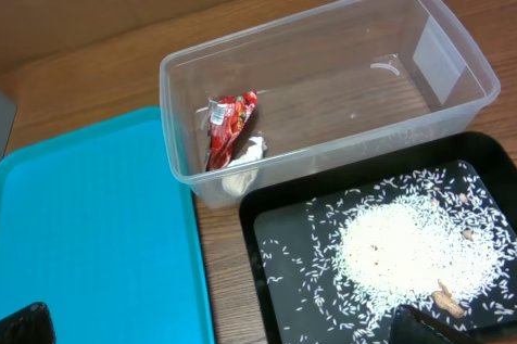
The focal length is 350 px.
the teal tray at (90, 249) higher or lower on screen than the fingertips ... Higher.
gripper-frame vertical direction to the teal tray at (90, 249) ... Down.
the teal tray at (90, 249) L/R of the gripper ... Left.
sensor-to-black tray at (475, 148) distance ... 0.365 meters.
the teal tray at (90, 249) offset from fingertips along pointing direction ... 0.304 meters.
